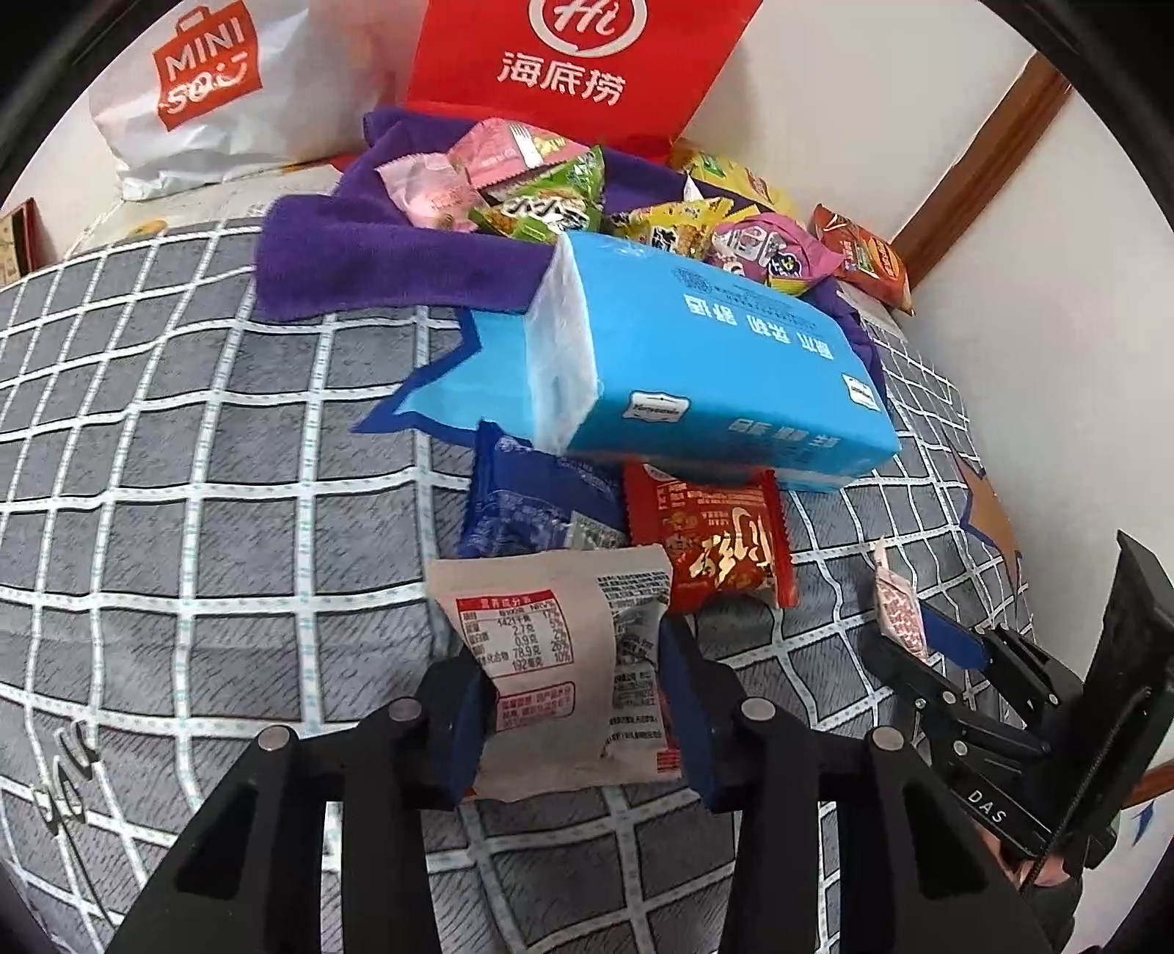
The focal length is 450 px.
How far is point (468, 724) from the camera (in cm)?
8.0
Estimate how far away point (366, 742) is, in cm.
6.6
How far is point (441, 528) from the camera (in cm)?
13.9
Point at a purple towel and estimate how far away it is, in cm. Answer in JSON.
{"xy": [344, 249], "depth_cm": 14.0}
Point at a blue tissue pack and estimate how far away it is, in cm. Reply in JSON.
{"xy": [658, 356], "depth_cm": 12.7}
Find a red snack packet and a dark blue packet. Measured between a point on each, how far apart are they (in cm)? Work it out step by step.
Red snack packet: pixel (723, 538), depth ≈ 14.6 cm
Dark blue packet: pixel (532, 501), depth ≈ 13.4 cm
Difference across the image ≈ 6.4 cm
Depth difference = 14.6 − 13.4 = 1.2 cm
Total distance = √(difference across the image² + depth difference²) = √(6.4² + 1.2²) = 6.5 cm
